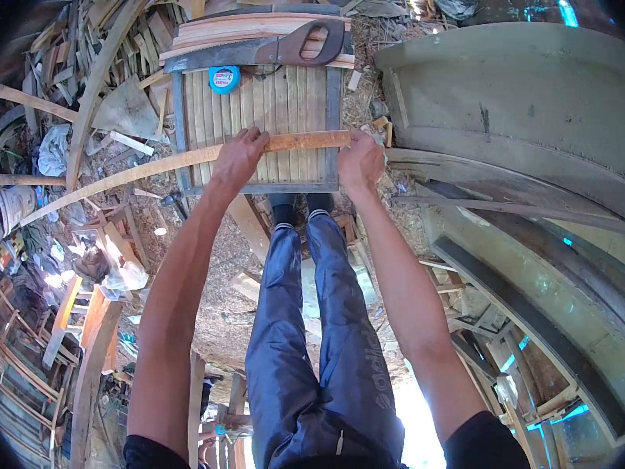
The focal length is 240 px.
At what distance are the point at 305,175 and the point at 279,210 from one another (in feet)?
1.30

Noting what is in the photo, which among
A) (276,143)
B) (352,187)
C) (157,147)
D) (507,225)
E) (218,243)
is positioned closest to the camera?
(352,187)

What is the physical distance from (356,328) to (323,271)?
0.20m

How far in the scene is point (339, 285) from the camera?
1.855 ft

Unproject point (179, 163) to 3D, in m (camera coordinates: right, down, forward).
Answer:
(-0.278, -0.149, 0.432)

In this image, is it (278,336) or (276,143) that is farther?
(278,336)

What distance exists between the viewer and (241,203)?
0.89 meters

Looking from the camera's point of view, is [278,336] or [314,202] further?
[314,202]

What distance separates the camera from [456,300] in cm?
97.6

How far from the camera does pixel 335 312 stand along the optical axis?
509 mm

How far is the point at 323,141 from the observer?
41.4cm

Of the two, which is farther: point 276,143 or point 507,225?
point 507,225

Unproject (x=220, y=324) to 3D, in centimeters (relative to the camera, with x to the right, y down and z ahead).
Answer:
(-56.5, 54.0, 131.0)

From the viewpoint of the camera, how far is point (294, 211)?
88.8 centimetres

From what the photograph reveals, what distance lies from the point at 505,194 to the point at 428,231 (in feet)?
1.74

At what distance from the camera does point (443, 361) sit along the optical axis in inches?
8.18

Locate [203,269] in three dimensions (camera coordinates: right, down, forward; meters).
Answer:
(-0.139, 0.043, 0.282)

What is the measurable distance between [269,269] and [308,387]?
37.4cm

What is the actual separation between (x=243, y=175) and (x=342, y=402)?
44.3 centimetres

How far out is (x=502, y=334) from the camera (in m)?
1.10

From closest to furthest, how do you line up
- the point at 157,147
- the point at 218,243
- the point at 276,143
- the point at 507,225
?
the point at 276,143
the point at 507,225
the point at 157,147
the point at 218,243

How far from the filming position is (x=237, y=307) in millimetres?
1184

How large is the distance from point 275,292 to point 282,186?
300 mm
